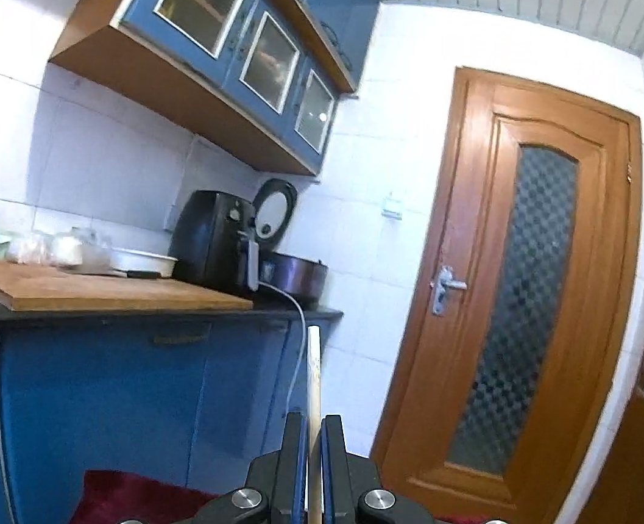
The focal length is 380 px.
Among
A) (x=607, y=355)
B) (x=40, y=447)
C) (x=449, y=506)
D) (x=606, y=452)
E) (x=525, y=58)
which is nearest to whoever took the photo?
(x=40, y=447)

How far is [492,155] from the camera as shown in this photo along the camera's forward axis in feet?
4.36

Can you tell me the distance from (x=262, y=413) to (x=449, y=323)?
0.73 meters

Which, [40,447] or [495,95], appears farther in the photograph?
[495,95]

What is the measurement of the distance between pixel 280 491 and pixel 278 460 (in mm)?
14

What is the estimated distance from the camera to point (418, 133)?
1.47 m

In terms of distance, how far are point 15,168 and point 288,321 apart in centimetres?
89.5

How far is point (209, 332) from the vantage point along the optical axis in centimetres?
75.6

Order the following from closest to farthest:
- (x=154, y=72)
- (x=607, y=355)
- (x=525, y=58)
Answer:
(x=154, y=72)
(x=607, y=355)
(x=525, y=58)

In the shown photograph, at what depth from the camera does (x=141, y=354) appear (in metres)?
0.58

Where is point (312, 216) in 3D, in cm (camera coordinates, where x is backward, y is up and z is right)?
(-157.3, 19.0, -3.8)

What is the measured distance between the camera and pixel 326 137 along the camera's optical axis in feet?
5.12

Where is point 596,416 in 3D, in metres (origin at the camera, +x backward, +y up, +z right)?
(-1.063, -0.531, 1.056)

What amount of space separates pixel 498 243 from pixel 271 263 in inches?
32.73

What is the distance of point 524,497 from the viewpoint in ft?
3.63

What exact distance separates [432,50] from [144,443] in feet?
5.92

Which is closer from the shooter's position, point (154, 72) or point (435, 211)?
point (154, 72)

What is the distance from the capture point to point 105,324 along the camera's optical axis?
0.50 meters

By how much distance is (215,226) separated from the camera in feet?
3.37

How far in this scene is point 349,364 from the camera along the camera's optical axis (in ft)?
4.74

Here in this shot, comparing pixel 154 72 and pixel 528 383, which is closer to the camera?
pixel 154 72

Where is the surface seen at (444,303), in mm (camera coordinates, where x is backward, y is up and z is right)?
(-1325, -142, 449)

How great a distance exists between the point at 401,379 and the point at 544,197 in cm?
90.2
